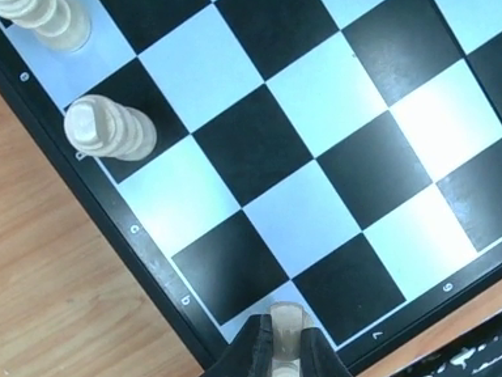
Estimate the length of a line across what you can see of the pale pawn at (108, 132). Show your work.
Physical span: about 1.5 cm
Endpoints: (105, 156), (114, 102)
Span in the image = sqrt((114 - 105)^2 + (156 - 102)^2) = 55 px
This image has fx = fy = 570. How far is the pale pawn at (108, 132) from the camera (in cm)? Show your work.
Distance = focal length * physical span / span in the image = 570 * 1.5 / 55 = 15.5 cm
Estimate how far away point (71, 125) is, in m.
0.145
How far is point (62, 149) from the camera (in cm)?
19.7
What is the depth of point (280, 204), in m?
0.204
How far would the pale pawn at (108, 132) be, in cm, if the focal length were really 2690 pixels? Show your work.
Distance = focal length * physical span / span in the image = 2690 * 1.5 / 55 = 73.4 cm
